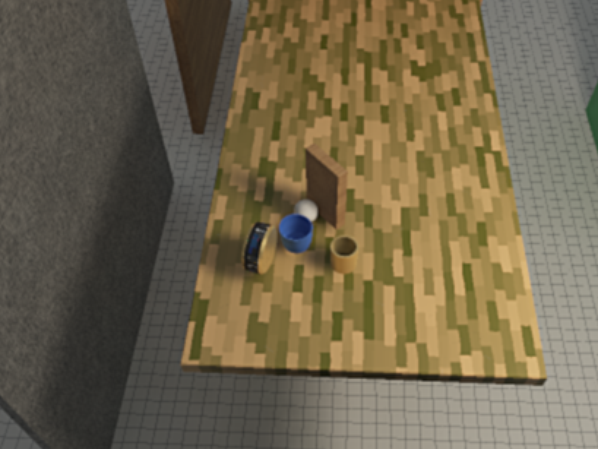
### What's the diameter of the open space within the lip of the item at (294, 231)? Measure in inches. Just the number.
2

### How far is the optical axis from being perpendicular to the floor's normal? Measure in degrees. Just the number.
51

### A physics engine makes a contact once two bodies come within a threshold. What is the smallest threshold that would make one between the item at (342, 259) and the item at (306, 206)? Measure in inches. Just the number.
3

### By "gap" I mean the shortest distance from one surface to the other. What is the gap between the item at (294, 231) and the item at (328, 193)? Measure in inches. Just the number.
2

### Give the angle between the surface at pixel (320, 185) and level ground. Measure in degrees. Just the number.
90

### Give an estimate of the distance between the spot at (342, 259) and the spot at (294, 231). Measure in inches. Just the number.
5

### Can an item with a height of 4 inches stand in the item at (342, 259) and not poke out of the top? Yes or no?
no

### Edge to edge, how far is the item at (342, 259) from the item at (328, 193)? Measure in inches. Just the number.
2

